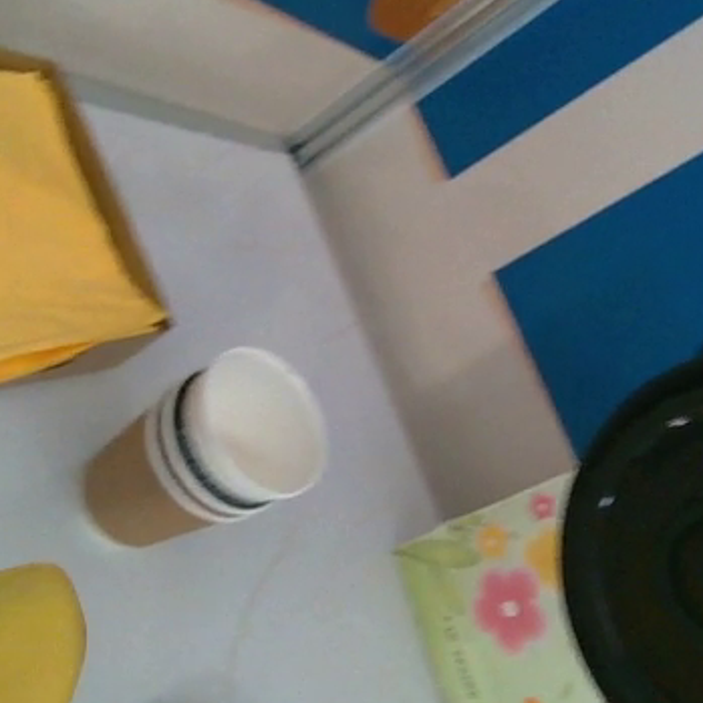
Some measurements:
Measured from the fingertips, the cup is 13.4 in away.
